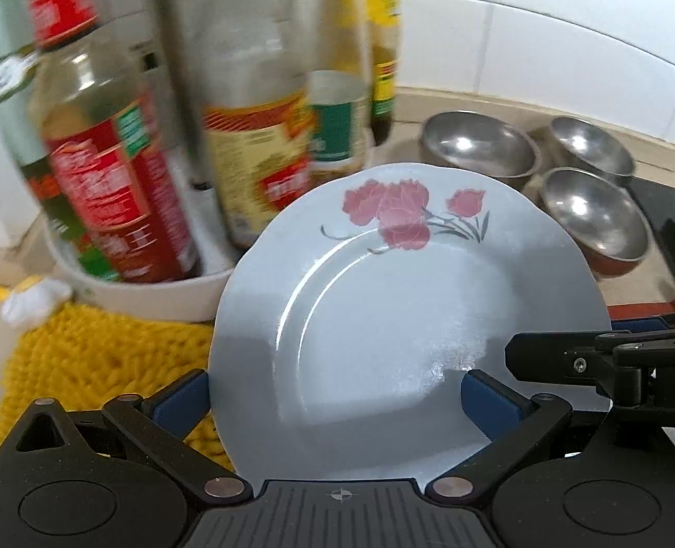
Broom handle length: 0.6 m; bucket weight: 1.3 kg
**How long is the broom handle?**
0.6 m

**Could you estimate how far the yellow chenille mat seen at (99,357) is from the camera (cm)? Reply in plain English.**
That's 22.7 centimetres.

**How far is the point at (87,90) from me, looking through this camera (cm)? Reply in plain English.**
Estimated at 13.3 centimetres.

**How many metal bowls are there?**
There are three metal bowls.

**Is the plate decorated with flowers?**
Yes, with pink flowers.

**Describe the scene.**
A black gripper is around a white plate with a pink floral design on a kitchen counter. Behind it are bottles in a white tray and some metal bowls against a tiled wall. A fluffy yellow cloth lies on the left.

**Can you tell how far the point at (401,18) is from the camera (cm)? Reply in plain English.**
About 35.3 centimetres.

